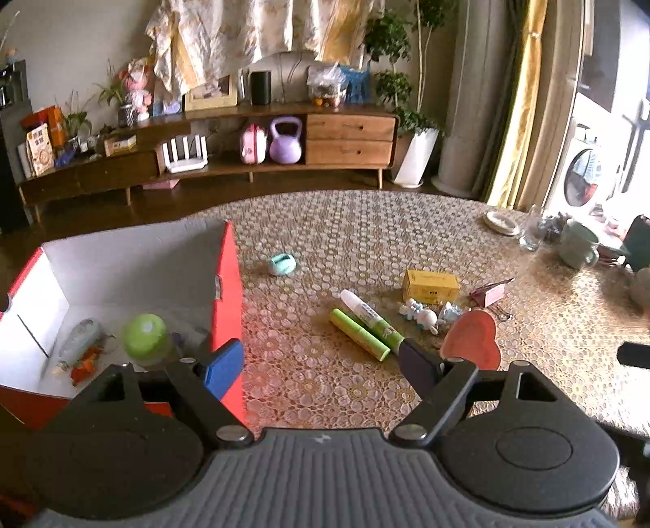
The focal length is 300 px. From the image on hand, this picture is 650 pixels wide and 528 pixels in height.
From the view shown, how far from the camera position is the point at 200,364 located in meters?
0.110

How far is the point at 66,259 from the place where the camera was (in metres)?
0.295

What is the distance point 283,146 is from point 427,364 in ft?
5.306

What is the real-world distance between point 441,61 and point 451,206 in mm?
1483

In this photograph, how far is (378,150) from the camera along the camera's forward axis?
1.628 metres

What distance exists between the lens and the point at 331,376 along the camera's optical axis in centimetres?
29.7

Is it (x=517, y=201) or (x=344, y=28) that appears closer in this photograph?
(x=344, y=28)

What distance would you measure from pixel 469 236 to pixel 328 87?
1359 mm

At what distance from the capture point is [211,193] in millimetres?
1697

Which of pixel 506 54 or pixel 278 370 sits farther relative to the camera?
pixel 506 54

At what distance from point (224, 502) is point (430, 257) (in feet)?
1.542

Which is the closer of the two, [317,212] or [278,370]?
[278,370]

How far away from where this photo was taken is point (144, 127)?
136.1 cm

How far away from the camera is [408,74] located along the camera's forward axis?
151.6 centimetres

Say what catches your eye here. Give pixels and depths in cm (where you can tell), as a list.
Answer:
- red box [232,284]
- green tube [360,335]: 32.2 cm
- white-and-green marker [372,319]: 34.0 cm
- green-lidded jar [144,335]: 22.0 cm

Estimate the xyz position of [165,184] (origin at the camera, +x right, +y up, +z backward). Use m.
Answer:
(-1.005, 0.553, -1.709)

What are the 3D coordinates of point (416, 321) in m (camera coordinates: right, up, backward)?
(0.114, -0.061, -0.359)

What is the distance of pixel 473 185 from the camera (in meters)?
1.717
